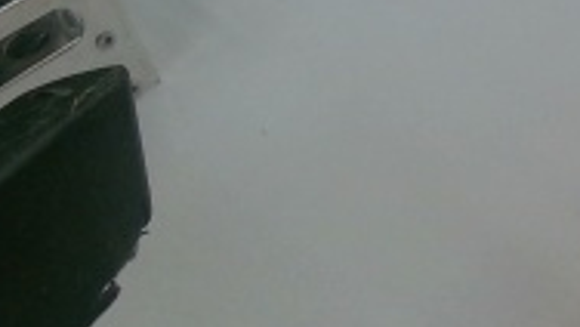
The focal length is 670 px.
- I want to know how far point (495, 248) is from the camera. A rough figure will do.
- 10 in.
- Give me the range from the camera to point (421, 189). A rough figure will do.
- 10 in.
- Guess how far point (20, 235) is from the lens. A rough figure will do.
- 3 in.
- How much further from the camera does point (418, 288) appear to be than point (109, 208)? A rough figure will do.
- 6 in.
